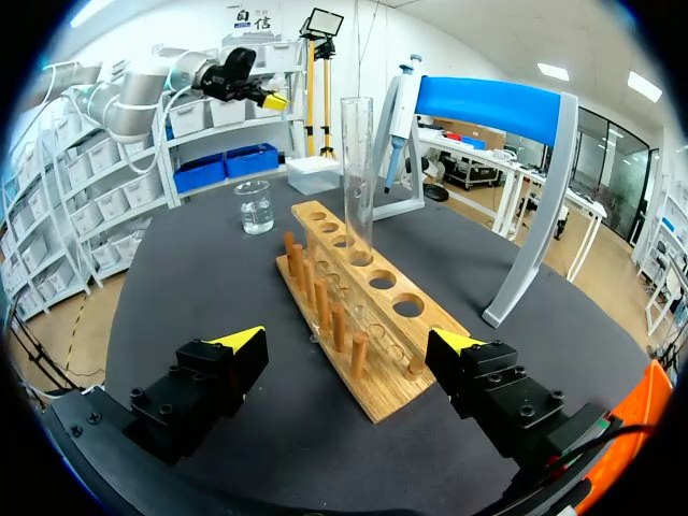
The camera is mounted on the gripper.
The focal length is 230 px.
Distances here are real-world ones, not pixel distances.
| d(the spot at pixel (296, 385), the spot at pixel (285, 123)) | 93 in. |
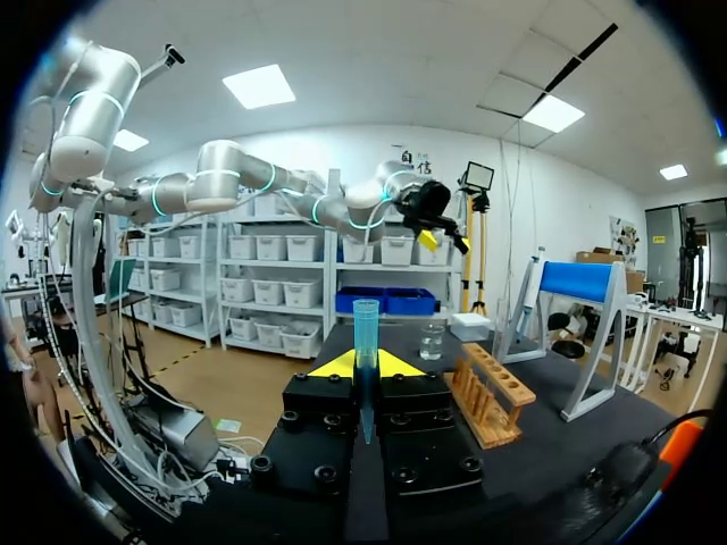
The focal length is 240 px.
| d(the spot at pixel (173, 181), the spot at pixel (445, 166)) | 106 in. |
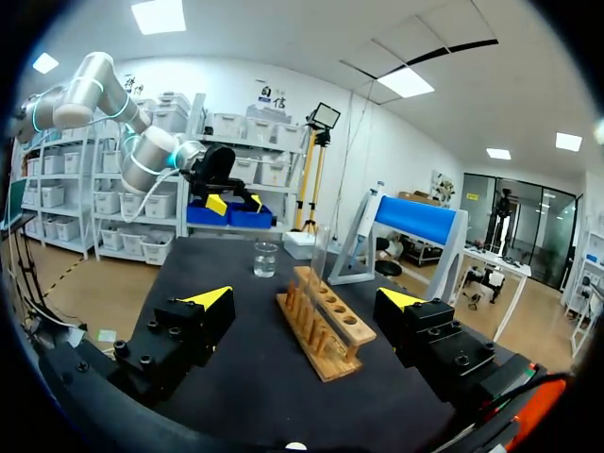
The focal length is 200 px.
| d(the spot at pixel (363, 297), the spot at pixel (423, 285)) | 93 in. |
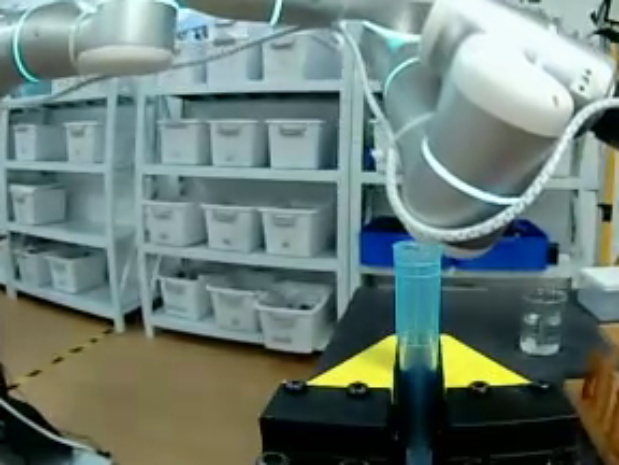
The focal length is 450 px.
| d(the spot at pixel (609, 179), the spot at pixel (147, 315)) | 99 in. |
